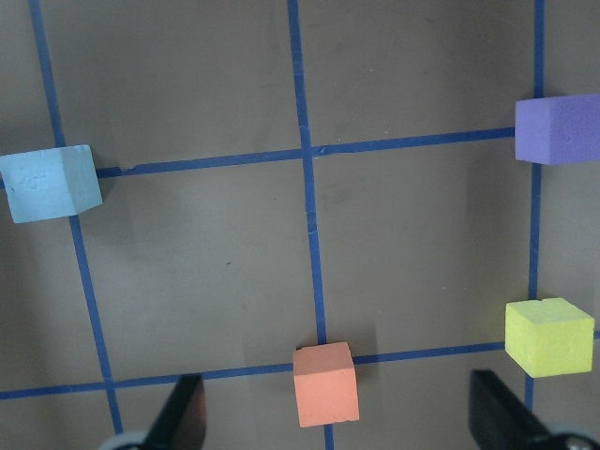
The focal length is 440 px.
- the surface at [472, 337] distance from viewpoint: 49 cm.
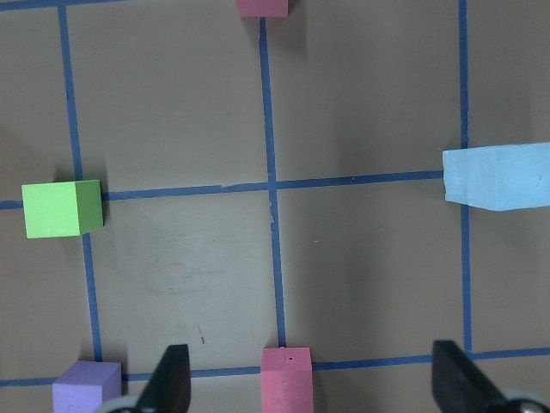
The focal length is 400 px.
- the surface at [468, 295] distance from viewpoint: 51 cm.
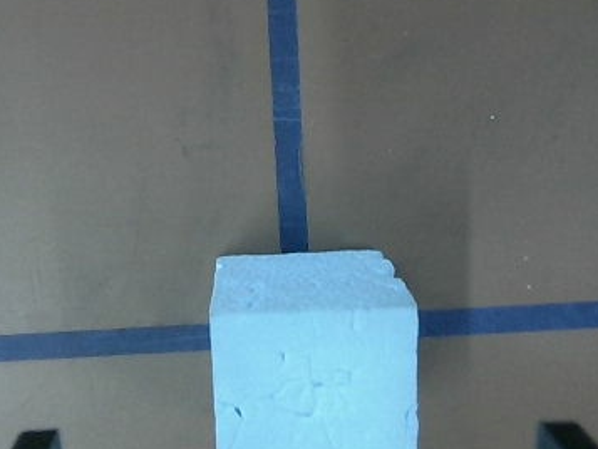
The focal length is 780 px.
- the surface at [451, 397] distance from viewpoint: 29 cm.
